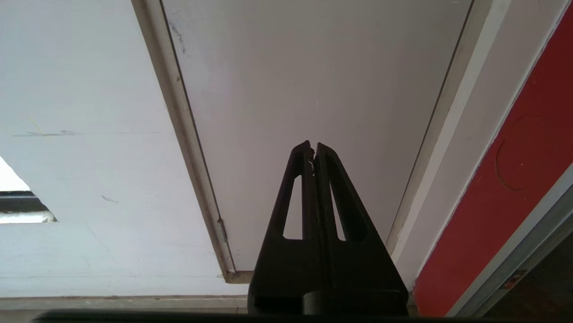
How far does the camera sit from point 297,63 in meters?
about 0.537 m
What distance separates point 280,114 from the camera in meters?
about 0.608 m
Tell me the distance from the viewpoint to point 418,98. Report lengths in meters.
about 0.586 m
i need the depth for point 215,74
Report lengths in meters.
about 0.551 m
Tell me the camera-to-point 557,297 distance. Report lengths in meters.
about 0.688 m
